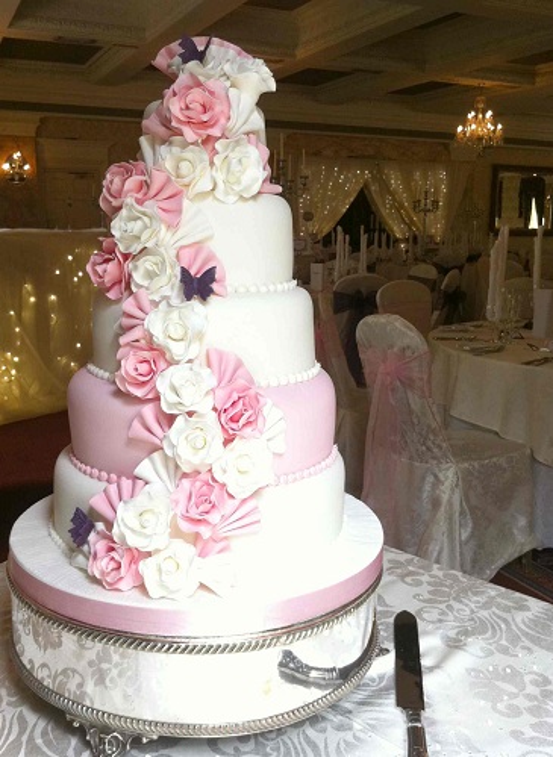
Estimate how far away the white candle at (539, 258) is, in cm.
390.0
